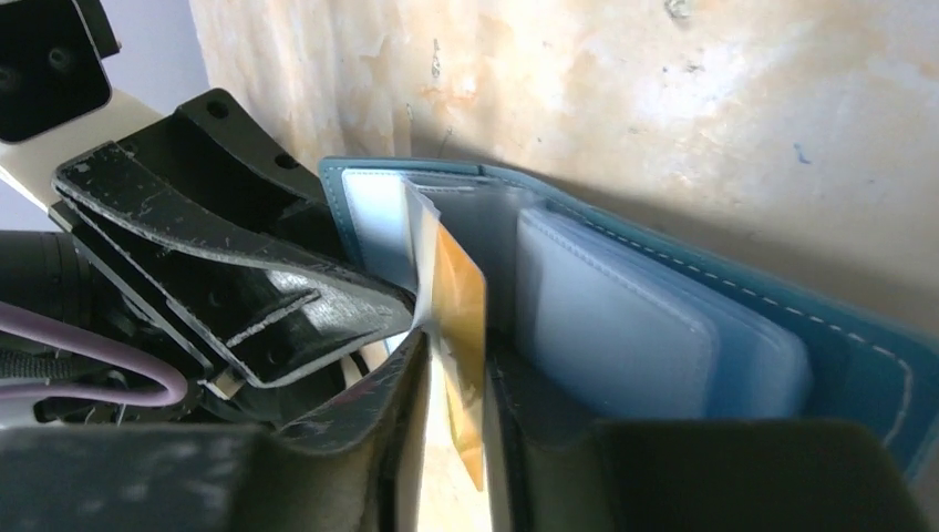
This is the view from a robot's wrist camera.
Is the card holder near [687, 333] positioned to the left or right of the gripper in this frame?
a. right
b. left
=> a
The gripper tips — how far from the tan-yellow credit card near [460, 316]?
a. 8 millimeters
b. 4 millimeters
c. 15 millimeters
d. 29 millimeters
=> d
